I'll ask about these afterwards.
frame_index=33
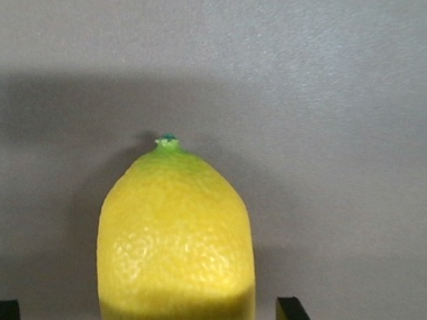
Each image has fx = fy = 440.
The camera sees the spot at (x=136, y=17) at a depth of 17 cm.
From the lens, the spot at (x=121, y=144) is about 18 cm away.
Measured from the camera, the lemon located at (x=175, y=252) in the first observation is 14 cm away.
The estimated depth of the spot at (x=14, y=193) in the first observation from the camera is 18 cm.
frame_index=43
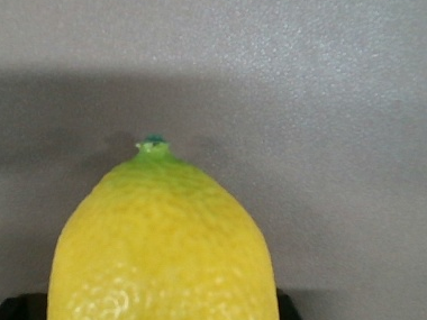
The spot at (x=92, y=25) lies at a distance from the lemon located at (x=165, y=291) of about 8 cm.
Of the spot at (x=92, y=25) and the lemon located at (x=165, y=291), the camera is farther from the spot at (x=92, y=25).
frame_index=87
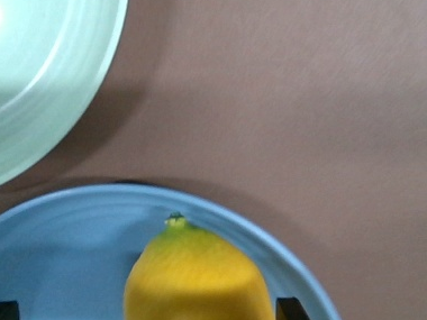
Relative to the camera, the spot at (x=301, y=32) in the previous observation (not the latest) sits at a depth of 13 cm.
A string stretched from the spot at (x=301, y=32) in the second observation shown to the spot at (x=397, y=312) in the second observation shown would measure 10 cm.
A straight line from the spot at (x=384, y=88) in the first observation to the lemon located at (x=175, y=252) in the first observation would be 11 cm long.
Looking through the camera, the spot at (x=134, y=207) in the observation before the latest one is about 9 cm away.
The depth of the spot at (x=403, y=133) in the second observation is 14 cm.
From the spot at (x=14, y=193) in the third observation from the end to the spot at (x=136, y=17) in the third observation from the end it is 9 cm.
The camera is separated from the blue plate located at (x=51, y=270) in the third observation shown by 20 cm.
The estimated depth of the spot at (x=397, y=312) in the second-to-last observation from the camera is 15 cm.
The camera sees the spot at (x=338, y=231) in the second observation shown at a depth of 14 cm.
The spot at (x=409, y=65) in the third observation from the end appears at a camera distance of 18 cm.
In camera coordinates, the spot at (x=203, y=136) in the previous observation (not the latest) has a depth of 14 cm.
